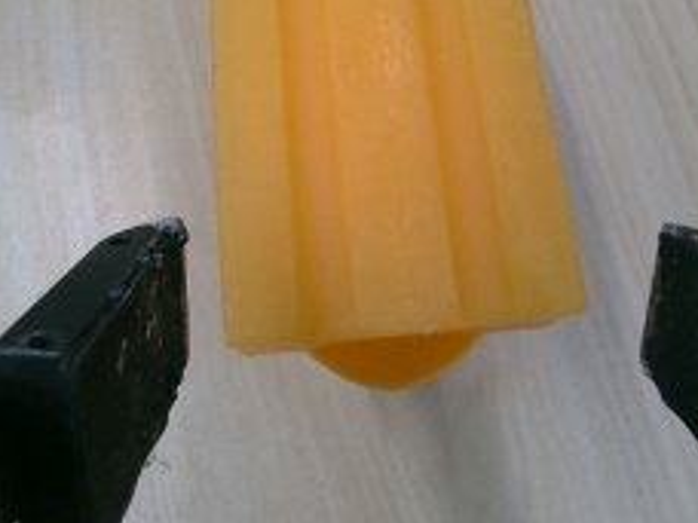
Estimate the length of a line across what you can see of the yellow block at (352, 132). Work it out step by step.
Real size ≈ 6.9 cm
Endpoints: (217, 143), (550, 117)
Apparent size = √((550 - 217)² + (143 - 117)²) = 334 px
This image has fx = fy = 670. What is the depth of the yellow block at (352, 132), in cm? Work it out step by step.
Distance from the camera = focal length × real size / apparent size = 670 × 6.9 / 334 = 13.8 cm
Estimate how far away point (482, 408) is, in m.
0.20
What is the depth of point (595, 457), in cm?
20.2
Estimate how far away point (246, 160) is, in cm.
13.4
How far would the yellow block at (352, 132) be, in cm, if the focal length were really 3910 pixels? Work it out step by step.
Distance from the camera = focal length × real size / apparent size = 3910 × 6.9 / 334 = 80.8 cm
